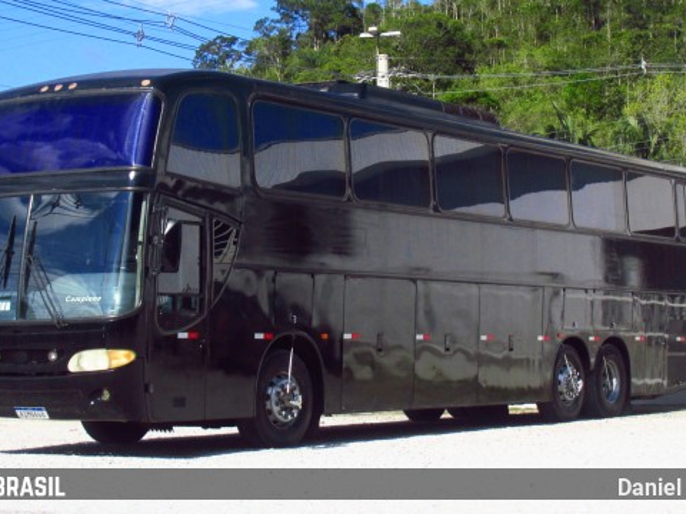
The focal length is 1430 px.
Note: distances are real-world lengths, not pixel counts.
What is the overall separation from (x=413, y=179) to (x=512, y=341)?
10.4 feet

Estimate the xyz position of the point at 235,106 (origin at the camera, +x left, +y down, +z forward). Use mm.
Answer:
(1112, -1554, 14679)

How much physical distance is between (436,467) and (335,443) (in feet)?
11.1

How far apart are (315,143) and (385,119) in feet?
5.11

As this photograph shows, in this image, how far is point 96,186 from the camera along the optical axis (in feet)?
44.9

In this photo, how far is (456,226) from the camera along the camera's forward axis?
59.2ft

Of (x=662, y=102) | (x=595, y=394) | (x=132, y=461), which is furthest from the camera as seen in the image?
(x=662, y=102)

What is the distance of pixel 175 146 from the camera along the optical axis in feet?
45.5

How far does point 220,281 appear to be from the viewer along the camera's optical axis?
1429 centimetres

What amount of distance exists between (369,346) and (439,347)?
61.4 inches

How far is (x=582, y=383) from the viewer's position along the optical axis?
2104 cm

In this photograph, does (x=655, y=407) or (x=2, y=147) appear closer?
(x=2, y=147)

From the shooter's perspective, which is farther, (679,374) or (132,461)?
(679,374)

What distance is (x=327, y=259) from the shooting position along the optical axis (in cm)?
1586

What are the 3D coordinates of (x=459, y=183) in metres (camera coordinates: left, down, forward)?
(-1.48, -0.94, 18.23)

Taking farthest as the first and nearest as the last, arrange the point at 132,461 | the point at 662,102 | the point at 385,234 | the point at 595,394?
the point at 662,102 → the point at 595,394 → the point at 385,234 → the point at 132,461

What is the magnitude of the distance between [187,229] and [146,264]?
739 mm

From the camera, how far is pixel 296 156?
611 inches

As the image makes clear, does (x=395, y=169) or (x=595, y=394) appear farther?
(x=595, y=394)

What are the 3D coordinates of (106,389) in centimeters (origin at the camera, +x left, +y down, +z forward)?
(221, 124, 1331)

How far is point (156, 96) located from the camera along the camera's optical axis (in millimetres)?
13801

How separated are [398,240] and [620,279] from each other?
6012 mm

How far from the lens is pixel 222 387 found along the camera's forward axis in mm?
14216
